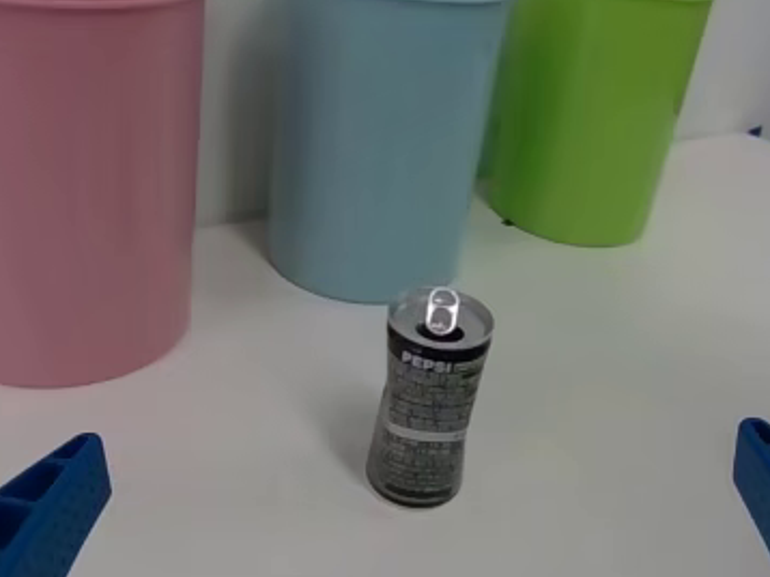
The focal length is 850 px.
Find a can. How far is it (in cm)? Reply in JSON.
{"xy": [437, 349], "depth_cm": 38.8}
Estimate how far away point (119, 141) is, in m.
0.431
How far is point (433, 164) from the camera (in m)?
0.573
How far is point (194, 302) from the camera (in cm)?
57.9
